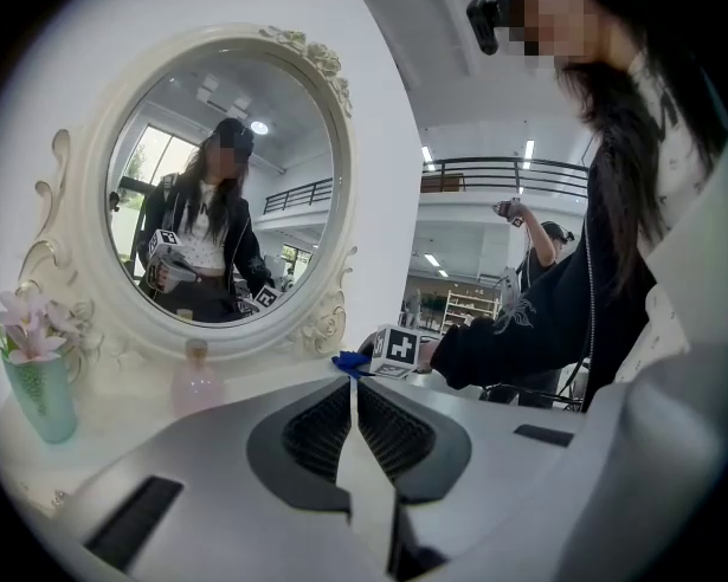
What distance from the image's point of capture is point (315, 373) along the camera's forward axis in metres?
0.382

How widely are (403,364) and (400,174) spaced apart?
782mm

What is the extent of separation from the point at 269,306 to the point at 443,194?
10.599ft

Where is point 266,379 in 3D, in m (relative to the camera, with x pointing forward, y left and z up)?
(0.305, 0.190, -0.174)

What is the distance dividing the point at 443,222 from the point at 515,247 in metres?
1.227

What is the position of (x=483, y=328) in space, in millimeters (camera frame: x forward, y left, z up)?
(291, -220, -69)

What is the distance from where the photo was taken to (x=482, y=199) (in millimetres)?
2266

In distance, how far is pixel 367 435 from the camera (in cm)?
9.3

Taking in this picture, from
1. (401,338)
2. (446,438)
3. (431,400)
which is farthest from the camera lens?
(401,338)

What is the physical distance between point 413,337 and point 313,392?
0.250 metres

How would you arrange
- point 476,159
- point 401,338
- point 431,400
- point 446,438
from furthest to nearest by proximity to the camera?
1. point 476,159
2. point 401,338
3. point 431,400
4. point 446,438

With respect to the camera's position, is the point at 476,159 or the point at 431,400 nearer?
the point at 431,400

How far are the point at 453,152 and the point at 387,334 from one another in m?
5.554

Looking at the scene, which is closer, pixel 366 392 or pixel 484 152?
pixel 366 392

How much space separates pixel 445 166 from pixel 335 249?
3.684 metres

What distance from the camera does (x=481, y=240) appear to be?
3.116 metres

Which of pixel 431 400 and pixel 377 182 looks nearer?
pixel 431 400

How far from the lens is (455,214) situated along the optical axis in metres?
2.574

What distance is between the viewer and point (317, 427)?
71 millimetres

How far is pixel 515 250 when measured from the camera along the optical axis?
200.2cm

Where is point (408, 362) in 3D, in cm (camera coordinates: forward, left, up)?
(28.4, -7.6, -12.1)

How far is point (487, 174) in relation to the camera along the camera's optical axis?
2.459 m

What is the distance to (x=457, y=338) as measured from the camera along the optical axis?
299 millimetres
